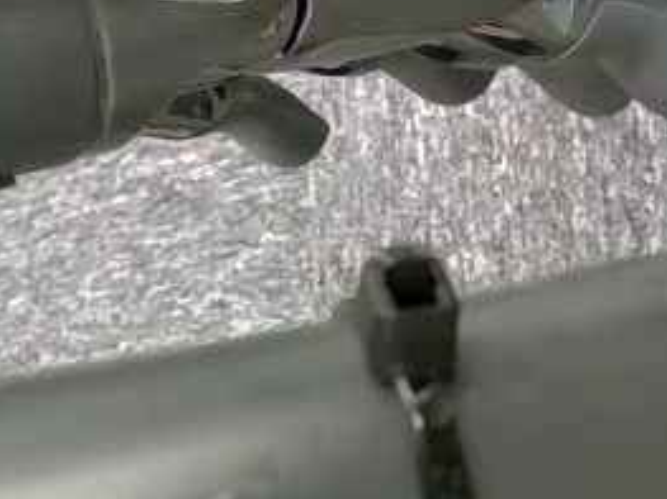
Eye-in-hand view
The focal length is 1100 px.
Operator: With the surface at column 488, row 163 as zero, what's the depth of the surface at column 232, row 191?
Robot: 5.6 in
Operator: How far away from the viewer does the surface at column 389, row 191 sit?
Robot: 29.7 in
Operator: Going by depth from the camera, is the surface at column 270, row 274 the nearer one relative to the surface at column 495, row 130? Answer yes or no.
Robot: no
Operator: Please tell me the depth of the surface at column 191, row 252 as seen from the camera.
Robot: 34.1 in
